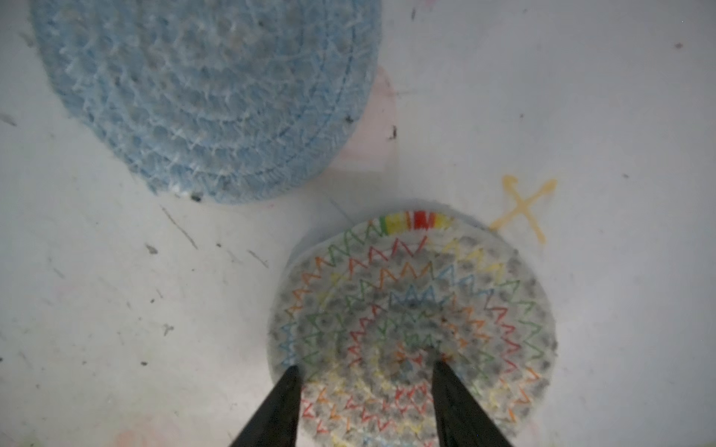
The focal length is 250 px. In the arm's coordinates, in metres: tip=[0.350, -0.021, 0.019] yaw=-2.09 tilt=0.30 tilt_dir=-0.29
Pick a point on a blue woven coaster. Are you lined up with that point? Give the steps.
Blue woven coaster: at (222, 92)
Going straight down, the gripper lands at: (362, 374)
Error right in the picture ~ -0.046 m
Error up in the picture ~ 0.092 m
Picture right, in the arm's axes = (cos(yaw), sin(yaw)) = (cos(-2.09), sin(-2.09)) = (-0.496, -0.868)
Picture up, in the arm's axes = (-sin(yaw), cos(yaw)) = (0.868, -0.496)
Move = error right * picture right + error up * picture up = -0.046 * (-0.496, -0.868) + 0.092 * (0.868, -0.496) = (0.103, -0.006) m
Goal = tip + move = (0.350, -0.021) + (0.103, -0.006) = (0.453, -0.027) m
Length of the move = sqrt(0.103**2 + (-0.006)**2) = 0.103 m
Lined up (within 0.02 m)? 0.103 >= 0.02, so no
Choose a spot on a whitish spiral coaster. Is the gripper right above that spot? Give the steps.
Whitish spiral coaster: at (416, 289)
Going straight down, the gripper lands at: (362, 374)
Error right in the picture ~ 0.018 m
Error up in the picture ~ 0.032 m
Picture right, in the arm's axes = (cos(yaw), sin(yaw)) = (cos(-2.09), sin(-2.09)) = (-0.496, -0.868)
Picture up, in the arm's axes = (-sin(yaw), cos(yaw)) = (0.868, -0.496)
Move = error right * picture right + error up * picture up = 0.018 * (-0.496, -0.868) + 0.032 * (0.868, -0.496) = (0.019, -0.031) m
Goal = tip + move = (0.350, -0.021) + (0.019, -0.031) = (0.369, -0.052) m
Length of the move = sqrt(0.019**2 + (-0.031)**2) = 0.036 m
Lined up (within 0.02 m)? 0.036 >= 0.02, so no
